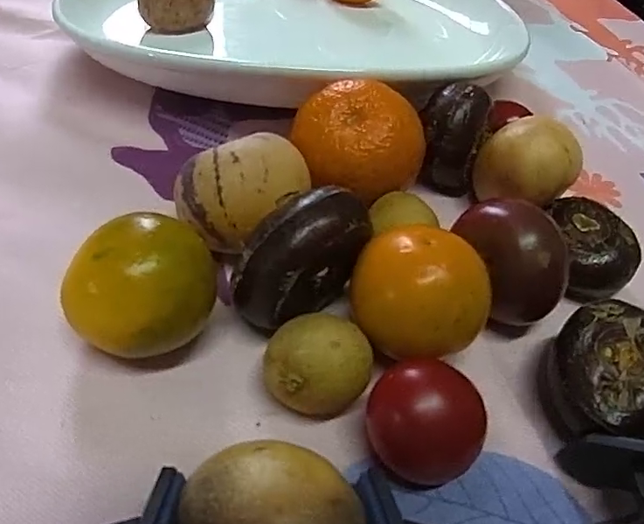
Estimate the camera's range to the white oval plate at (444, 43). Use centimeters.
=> Looks like 29.7cm.
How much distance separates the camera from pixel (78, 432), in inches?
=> It's 4.9in away.
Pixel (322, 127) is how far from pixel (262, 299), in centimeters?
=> Straight line: 6.5cm.
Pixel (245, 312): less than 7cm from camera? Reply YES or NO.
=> NO
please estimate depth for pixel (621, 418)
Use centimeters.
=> Close to 12.3cm.
